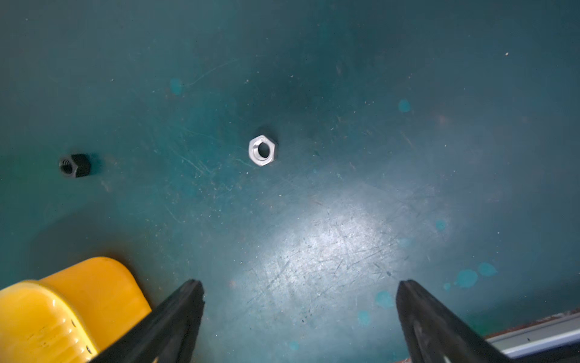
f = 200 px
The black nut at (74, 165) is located 0.271 m from the end effector's fingertips.
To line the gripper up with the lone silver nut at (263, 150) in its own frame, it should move 0.029 m to the left and 0.024 m up.
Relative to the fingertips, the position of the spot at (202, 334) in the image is lower.
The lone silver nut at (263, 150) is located 0.126 m from the end effector's fingertips.
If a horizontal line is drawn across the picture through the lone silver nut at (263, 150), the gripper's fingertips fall below it.
